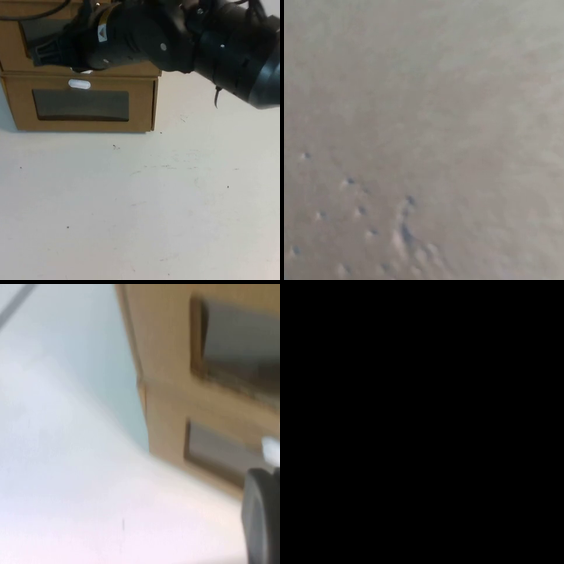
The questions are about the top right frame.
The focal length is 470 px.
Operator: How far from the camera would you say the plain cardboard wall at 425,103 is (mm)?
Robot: around 184mm
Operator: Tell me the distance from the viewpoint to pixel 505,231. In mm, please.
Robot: around 166mm
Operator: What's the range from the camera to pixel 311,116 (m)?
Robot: around 0.175m
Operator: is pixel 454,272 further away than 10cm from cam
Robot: yes
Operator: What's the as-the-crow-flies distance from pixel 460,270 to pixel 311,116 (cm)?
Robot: around 7.8cm
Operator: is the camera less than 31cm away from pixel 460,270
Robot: yes
